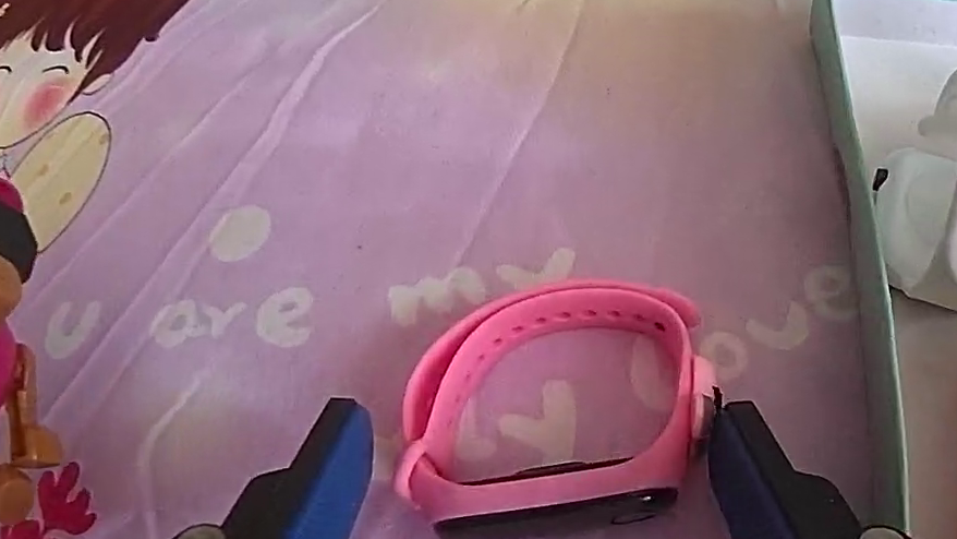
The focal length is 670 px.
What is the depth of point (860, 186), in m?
0.13
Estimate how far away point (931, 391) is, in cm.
12.2
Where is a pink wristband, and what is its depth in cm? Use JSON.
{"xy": [561, 495], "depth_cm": 11.3}
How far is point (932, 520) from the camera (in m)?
0.11
